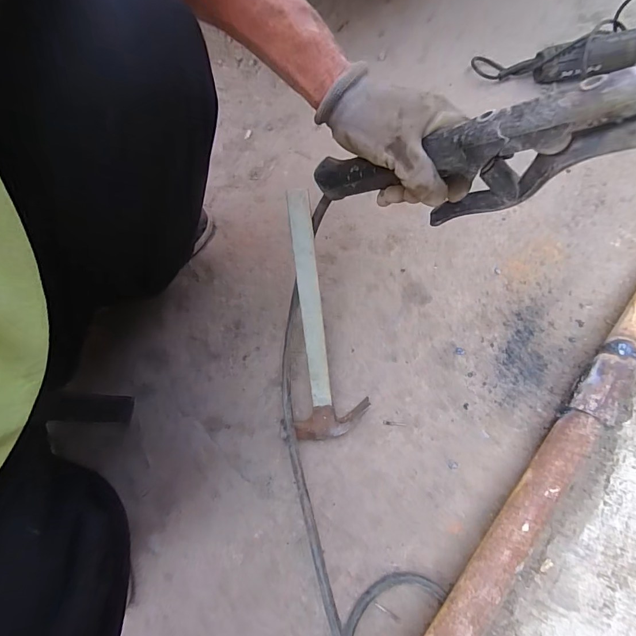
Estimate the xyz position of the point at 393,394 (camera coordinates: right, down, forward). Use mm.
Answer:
(113, 113, 541)

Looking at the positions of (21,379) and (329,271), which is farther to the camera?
(329,271)

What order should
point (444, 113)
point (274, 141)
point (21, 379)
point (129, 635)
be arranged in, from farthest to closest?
point (274, 141)
point (129, 635)
point (444, 113)
point (21, 379)

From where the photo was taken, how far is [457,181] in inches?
13.06

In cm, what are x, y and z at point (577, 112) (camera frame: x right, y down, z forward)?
(16.2, -12.7, 23.1)

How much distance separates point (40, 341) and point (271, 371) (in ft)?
1.038

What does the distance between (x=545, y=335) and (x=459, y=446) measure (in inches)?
8.65

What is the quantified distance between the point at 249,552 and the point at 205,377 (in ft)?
0.810

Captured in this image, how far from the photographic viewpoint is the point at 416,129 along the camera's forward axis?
306 millimetres

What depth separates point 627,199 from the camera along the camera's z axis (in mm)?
627

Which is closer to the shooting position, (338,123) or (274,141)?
(338,123)

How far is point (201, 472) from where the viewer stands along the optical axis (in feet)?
1.735

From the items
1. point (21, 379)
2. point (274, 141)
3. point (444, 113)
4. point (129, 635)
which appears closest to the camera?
point (21, 379)

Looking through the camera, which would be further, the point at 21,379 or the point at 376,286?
the point at 376,286

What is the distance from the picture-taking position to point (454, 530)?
477 mm

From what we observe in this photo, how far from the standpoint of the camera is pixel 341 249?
632mm

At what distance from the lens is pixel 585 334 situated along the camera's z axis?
0.552 metres

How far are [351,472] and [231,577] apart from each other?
0.201 m

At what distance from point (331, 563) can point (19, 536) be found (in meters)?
0.356

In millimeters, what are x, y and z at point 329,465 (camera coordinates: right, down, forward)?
(18, 206, 516)

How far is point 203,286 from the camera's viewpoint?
626 mm

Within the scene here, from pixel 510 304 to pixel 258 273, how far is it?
404mm

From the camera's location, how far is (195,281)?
24.76 inches
